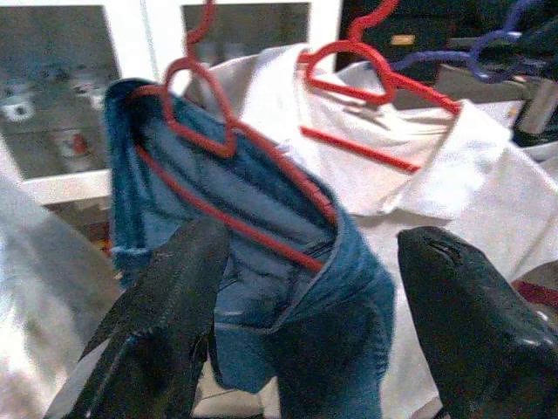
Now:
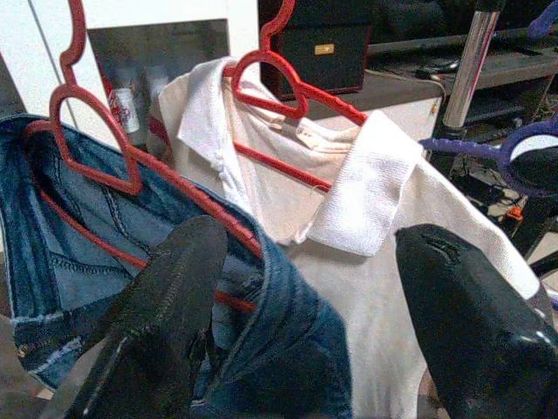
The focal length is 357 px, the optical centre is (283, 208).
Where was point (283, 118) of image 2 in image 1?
[362, 102]
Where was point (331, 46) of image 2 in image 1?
[411, 37]
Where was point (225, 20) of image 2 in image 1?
[308, 4]
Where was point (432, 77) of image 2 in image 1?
[515, 78]
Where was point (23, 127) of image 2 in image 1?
[132, 88]
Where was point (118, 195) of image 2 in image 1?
[206, 157]
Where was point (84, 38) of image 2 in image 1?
[204, 19]
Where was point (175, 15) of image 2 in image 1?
out of view
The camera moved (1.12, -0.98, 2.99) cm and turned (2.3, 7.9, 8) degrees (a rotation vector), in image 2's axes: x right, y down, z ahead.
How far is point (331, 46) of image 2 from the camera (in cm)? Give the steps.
Same point in image 1: (411, 37)
Lens distortion: small
With the camera's turn undone = (411, 37) rotated by (-2.3, -7.9, -8) degrees = (334, 48)
Parallax in x = 334 - 331 = 3 px, too small to triangulate
Depth by eye ≈ 88.2 cm
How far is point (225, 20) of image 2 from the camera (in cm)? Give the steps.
Same point in image 1: (308, 4)
Lens distortion: small
With the camera's turn undone = (308, 4) rotated by (-2.3, -7.9, -8) degrees = (232, 24)
Parallax in x = 232 - 225 = 7 px, too small to triangulate
Depth by eye ≈ 69.7 cm
